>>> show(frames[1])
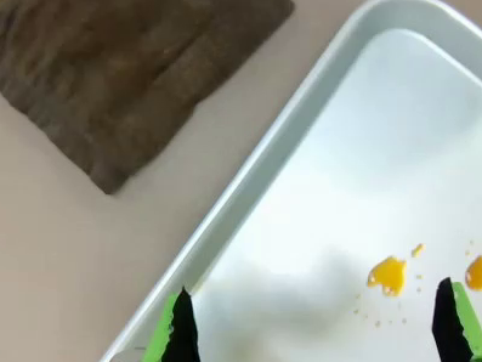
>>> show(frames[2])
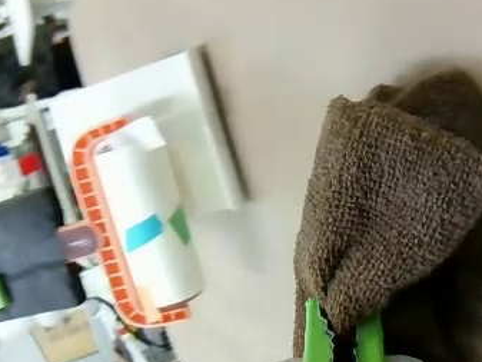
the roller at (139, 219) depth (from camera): 0.292 m
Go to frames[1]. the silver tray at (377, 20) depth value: 0.251 m
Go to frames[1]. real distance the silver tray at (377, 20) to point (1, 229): 0.264 m
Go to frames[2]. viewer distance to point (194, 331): 0.626 m
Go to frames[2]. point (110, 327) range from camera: 2.660 m
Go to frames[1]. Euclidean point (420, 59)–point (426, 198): 0.089 m
